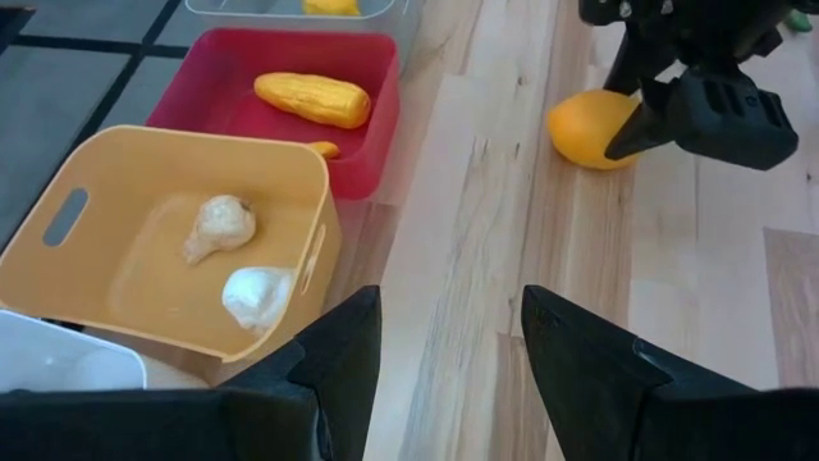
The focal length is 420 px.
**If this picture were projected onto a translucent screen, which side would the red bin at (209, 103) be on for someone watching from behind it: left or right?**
Right

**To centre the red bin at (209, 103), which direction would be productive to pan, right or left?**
Left

